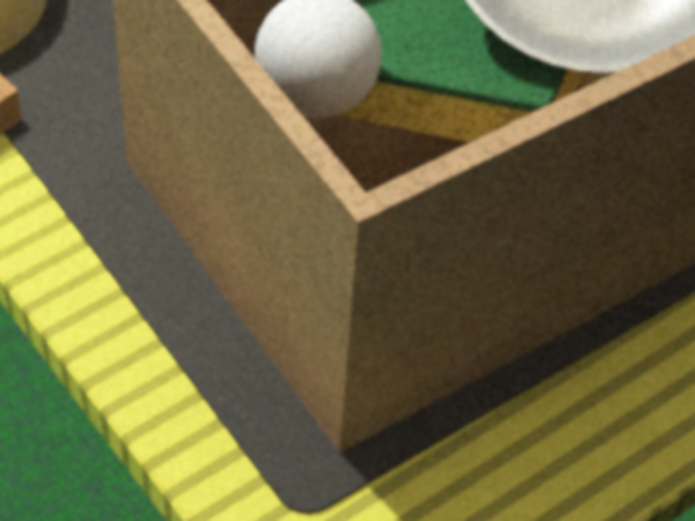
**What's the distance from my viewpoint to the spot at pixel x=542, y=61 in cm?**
77.6 cm, roughly.

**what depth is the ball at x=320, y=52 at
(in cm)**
74.3 cm, roughly.

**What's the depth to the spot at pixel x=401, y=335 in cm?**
Looks like 74.8 cm.

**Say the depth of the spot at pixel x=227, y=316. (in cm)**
I'd say 83.9 cm.

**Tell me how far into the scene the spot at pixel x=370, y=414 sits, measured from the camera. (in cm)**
Its depth is about 78.6 cm.

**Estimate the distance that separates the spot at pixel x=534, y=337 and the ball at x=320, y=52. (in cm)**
17.9 cm or so.

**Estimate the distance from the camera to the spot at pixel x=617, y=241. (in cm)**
80.3 cm or so.

